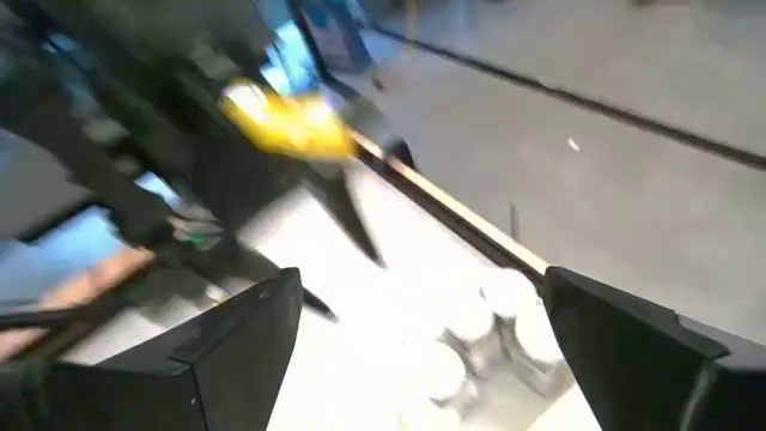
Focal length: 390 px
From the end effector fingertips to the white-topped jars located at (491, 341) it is thirty-one centimetres.
